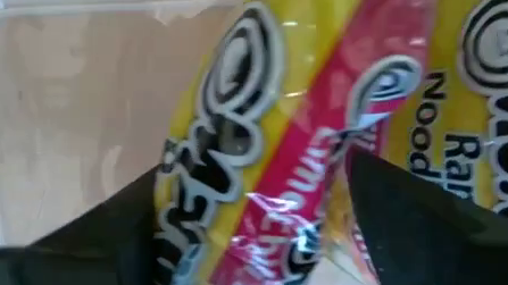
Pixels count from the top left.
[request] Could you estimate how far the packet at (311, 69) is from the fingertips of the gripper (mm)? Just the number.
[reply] 49
